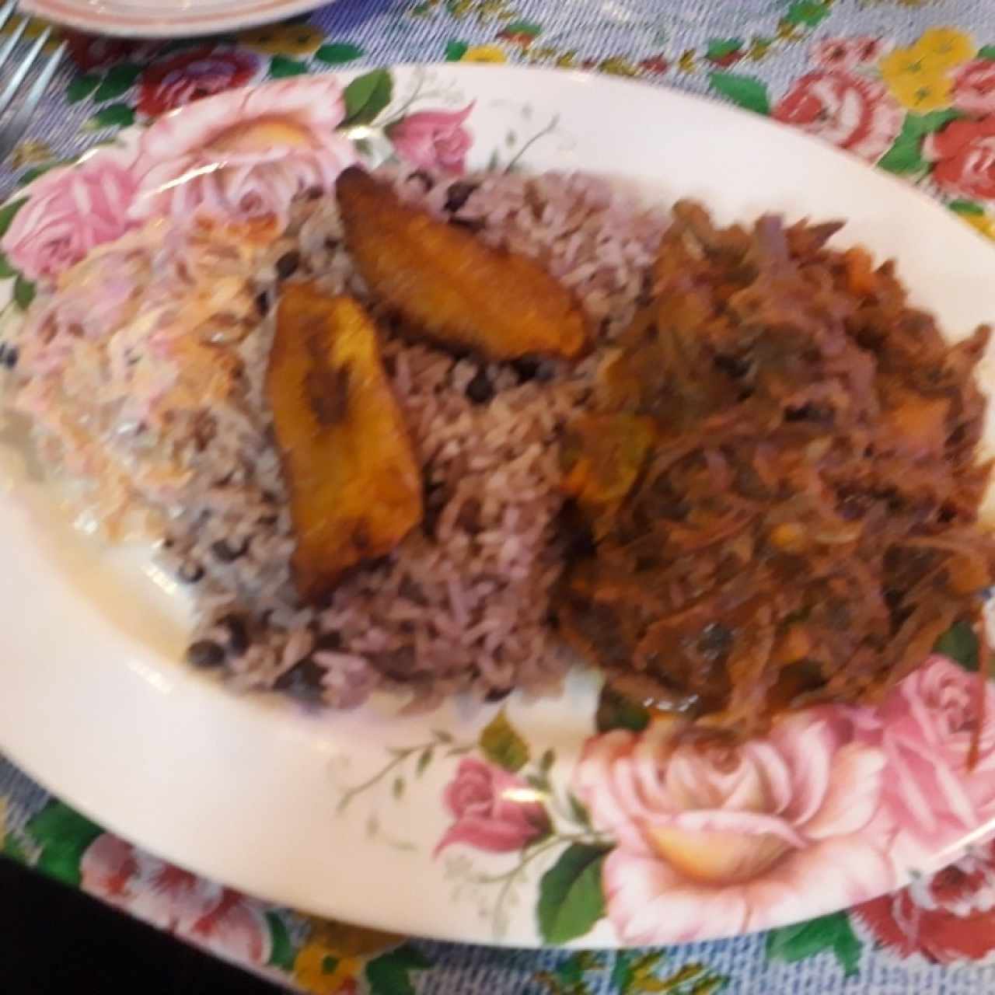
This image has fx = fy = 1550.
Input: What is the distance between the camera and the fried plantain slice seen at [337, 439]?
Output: ~17 inches
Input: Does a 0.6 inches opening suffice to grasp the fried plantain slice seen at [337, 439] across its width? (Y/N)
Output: N
